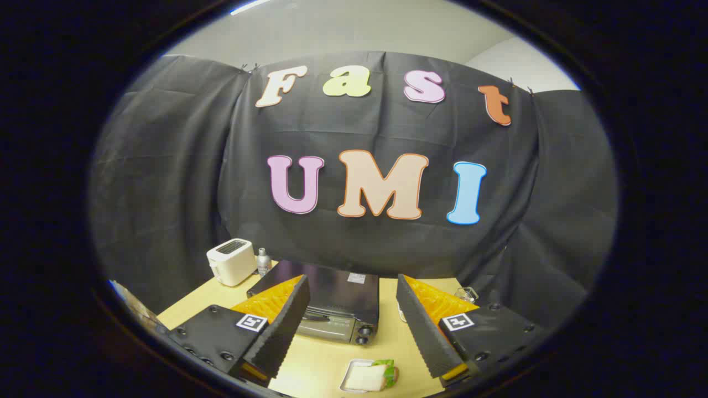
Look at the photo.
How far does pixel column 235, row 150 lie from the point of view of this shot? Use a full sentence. The range from the camera to pixel column 235, row 150 is 0.774 m.
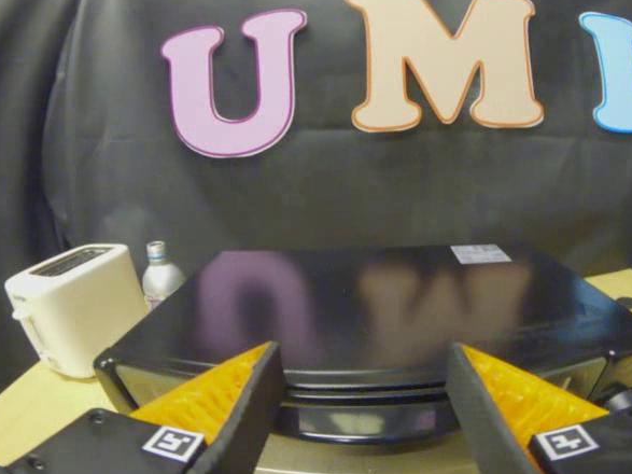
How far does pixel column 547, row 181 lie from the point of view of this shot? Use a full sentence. The range from the camera to pixel column 547, row 181 is 0.533 m.
